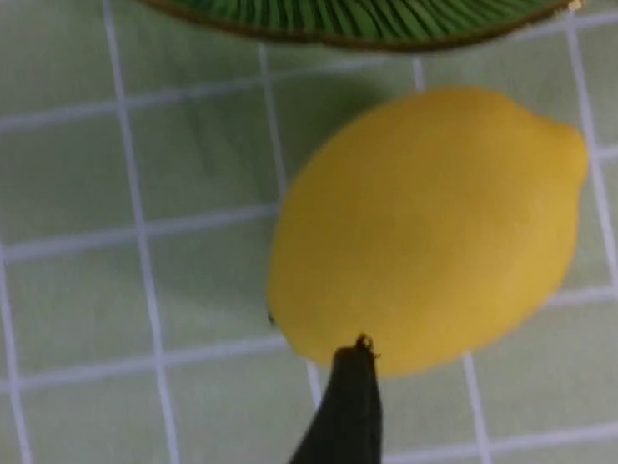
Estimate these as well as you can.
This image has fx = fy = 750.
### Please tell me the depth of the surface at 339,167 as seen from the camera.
roughly 0.190 metres

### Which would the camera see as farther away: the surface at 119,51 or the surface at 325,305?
the surface at 119,51

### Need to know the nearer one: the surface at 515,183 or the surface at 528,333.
the surface at 515,183

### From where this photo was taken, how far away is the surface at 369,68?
roughly 0.244 metres

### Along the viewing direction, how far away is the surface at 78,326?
roughly 0.252 metres

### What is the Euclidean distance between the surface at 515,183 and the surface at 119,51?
roughly 0.143 metres

